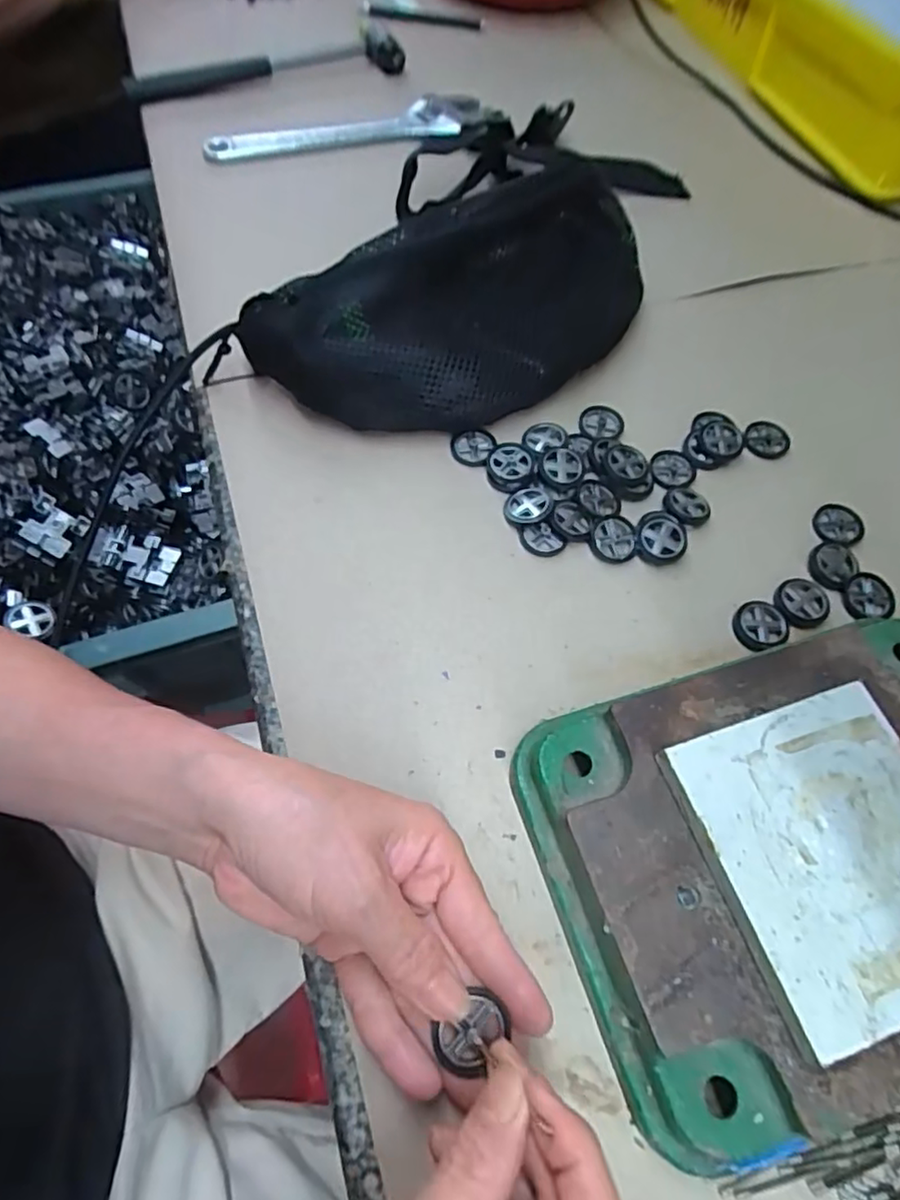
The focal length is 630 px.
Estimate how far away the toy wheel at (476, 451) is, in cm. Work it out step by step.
Endpoints: (450, 447), (496, 447)
True size: about 2.8 cm
Size in pixels = 496 - 450 = 46 px
Distance = focal length * true size / size in pixels = 630 * 2.8 / 46 = 38.3 cm
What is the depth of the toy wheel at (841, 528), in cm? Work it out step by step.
Endpoints: (812, 526), (864, 526)
True size: about 3.0 cm
Size in pixels = 864 - 812 = 52 px
Distance = focal length * true size / size in pixels = 630 * 3.0 / 52 = 36.3 cm
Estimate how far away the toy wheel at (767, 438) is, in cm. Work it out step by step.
Endpoints: (743, 440), (790, 440)
True size: about 2.9 cm
Size in pixels = 790 - 743 = 47 px
Distance = focal length * true size / size in pixels = 630 * 2.9 / 47 = 38.9 cm
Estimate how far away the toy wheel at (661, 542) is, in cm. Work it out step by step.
Endpoints: (661, 511), (661, 566)
True size: about 3.1 cm
Size in pixels = 566 - 511 = 55 px
Distance = focal length * true size / size in pixels = 630 * 3.1 / 55 = 35.5 cm
